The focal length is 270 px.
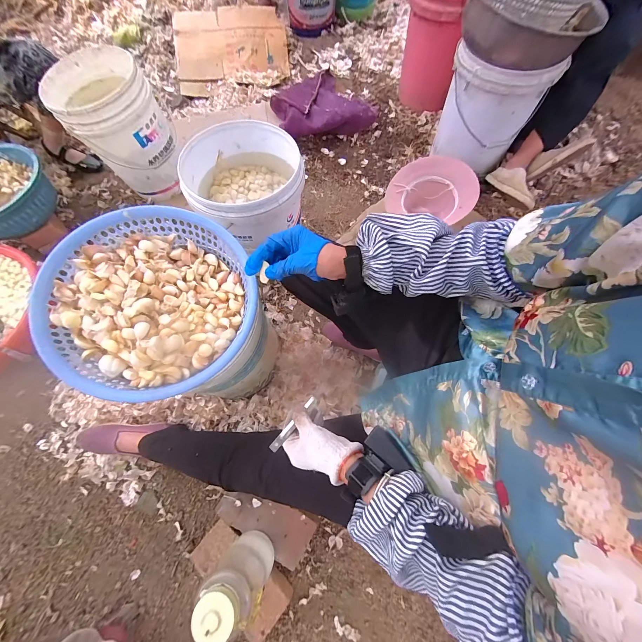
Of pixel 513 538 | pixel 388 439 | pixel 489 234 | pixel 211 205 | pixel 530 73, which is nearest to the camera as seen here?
pixel 513 538

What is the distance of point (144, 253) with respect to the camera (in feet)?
1.68

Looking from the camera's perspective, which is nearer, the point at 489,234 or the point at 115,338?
the point at 489,234

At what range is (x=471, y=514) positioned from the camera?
0.31 metres

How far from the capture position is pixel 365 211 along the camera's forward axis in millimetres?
1030

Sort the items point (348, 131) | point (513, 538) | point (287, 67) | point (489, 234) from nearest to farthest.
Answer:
point (513, 538) → point (489, 234) → point (348, 131) → point (287, 67)

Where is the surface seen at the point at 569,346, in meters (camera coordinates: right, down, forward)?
(0.192, 0.020, 0.210)

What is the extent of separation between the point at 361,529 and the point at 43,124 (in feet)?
5.66

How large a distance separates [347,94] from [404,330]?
1.47 m

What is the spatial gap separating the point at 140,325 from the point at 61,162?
1.32 m

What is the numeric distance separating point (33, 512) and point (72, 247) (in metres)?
0.77

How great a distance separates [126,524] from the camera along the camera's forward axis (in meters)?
0.71

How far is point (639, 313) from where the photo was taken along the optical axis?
180 mm

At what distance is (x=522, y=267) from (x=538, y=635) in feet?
1.09

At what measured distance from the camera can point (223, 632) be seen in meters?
0.41

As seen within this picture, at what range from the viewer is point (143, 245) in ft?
1.68

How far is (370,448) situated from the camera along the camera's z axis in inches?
15.37

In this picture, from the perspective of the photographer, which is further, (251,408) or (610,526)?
(251,408)

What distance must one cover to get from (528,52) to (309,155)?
2.483ft

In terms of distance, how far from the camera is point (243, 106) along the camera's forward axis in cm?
126.8

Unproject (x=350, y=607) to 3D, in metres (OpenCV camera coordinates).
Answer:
(0.068, 0.660, 0.624)

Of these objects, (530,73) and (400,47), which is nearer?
(530,73)

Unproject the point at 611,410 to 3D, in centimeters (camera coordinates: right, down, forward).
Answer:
(17.6, 5.5, 16.5)
